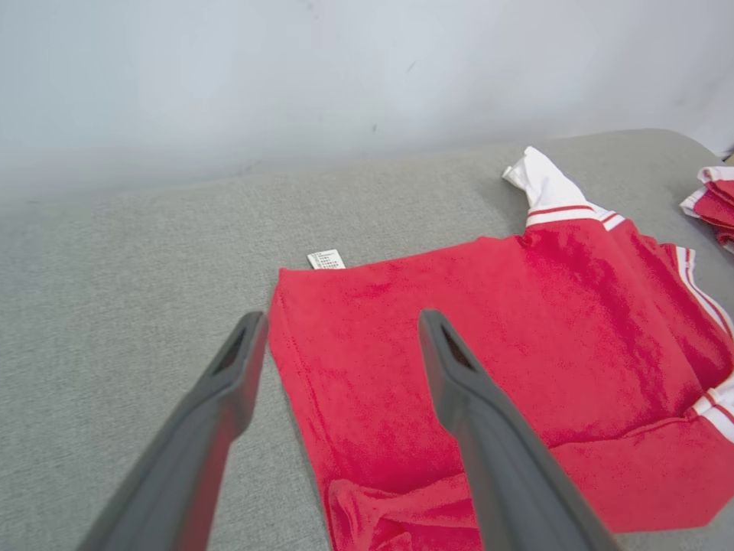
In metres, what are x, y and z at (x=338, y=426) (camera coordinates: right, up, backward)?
(-0.018, -0.094, -0.227)

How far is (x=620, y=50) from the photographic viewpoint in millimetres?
671

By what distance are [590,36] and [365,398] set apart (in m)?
0.692

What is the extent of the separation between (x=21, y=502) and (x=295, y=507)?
15.0 cm

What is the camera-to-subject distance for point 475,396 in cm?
7.5

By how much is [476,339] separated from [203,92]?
0.419 metres

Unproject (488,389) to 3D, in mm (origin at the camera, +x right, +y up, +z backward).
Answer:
(24, -23, -75)

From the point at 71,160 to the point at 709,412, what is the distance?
0.678 m

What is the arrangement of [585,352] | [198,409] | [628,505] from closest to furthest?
[198,409] → [628,505] → [585,352]

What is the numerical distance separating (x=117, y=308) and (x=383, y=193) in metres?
0.251

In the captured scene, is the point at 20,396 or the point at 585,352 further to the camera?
the point at 585,352

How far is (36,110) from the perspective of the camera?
1.231ft

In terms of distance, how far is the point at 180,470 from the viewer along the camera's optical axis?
5.8 cm

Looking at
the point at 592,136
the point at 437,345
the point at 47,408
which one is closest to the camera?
the point at 437,345

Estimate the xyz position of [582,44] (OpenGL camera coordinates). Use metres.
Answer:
(0.346, 0.371, -0.626)

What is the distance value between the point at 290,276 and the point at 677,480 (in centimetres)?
30.5

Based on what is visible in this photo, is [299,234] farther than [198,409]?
Yes

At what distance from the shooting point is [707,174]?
450 millimetres

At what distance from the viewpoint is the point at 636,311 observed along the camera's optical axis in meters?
0.310

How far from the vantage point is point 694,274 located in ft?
1.296

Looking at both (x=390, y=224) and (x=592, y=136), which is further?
(x=592, y=136)

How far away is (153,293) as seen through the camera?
256 millimetres

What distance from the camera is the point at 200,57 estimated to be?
1.343ft
